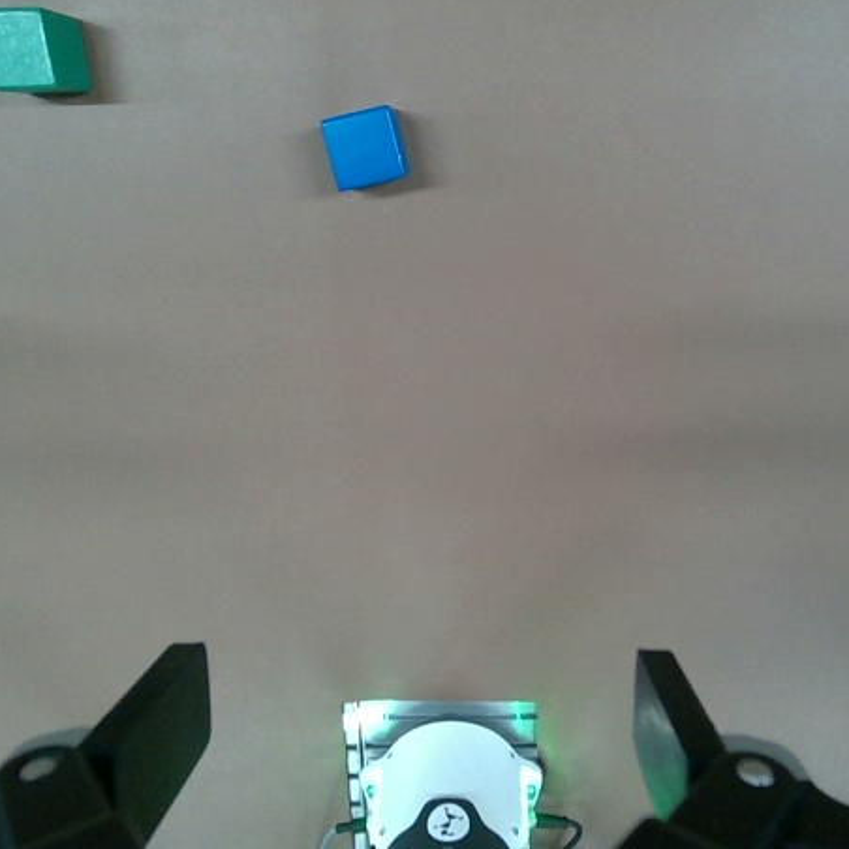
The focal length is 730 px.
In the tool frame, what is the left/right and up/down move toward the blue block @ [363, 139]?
left: 6.6 centimetres, up: 20.2 centimetres

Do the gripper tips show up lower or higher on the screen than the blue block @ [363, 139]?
lower

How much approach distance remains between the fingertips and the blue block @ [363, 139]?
around 37.3 centimetres

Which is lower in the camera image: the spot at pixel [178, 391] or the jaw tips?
the jaw tips

